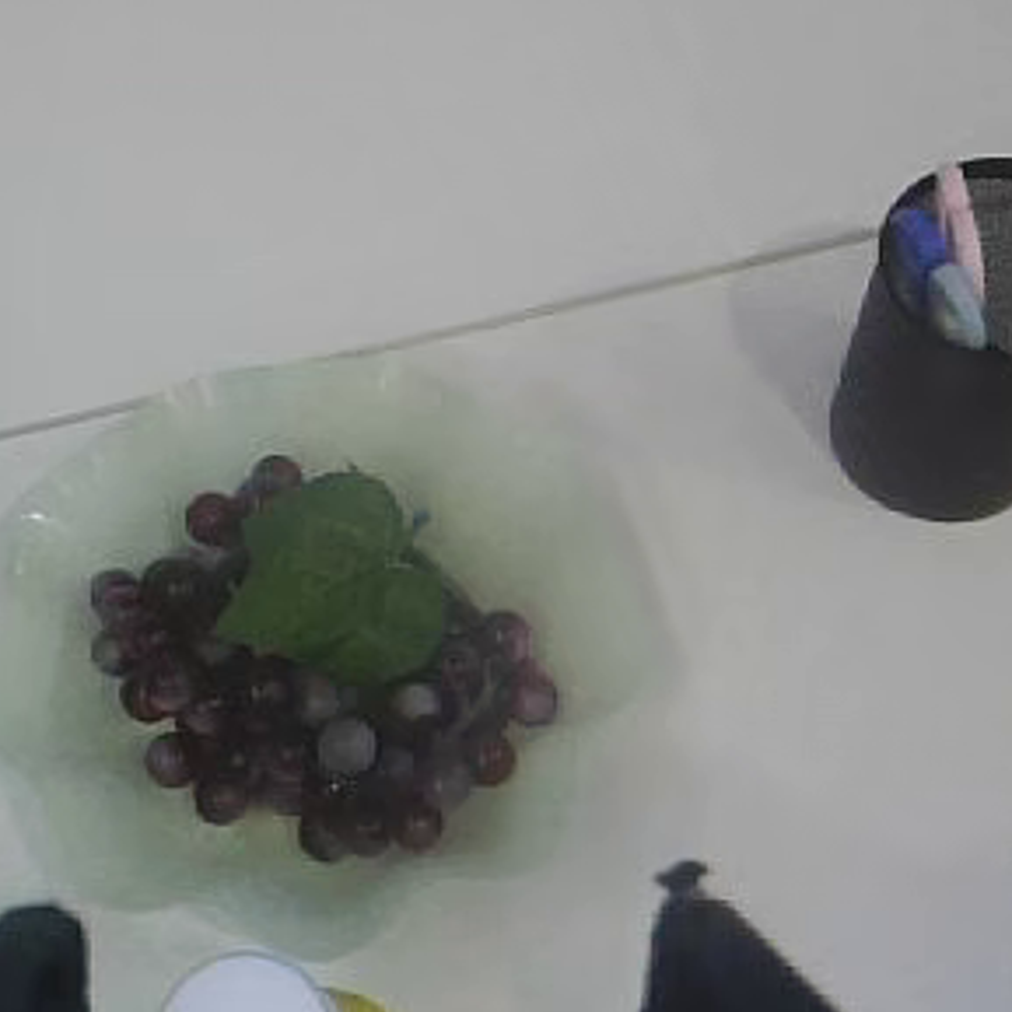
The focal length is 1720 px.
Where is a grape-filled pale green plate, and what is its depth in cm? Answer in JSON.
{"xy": [527, 523], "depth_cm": 59.9}
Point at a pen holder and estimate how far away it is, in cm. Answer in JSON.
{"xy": [947, 428], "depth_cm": 57.6}
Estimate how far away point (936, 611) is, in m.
0.609
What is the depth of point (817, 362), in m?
0.663
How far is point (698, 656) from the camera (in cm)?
60.9
